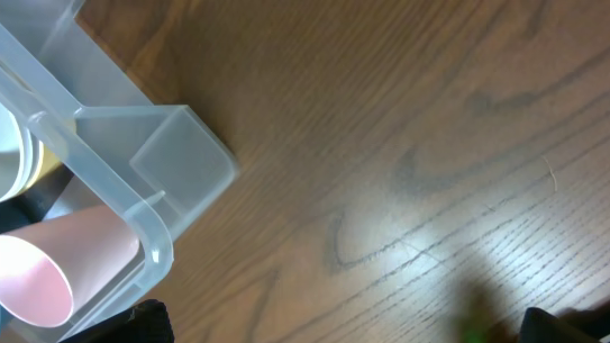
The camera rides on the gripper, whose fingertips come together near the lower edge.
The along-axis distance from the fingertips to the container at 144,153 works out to 0.22 meters.
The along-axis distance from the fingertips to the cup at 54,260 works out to 0.12 meters.
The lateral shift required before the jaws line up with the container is 0.16 meters to the left.
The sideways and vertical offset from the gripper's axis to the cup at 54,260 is 0.18 meters to the left and 0.06 meters down.
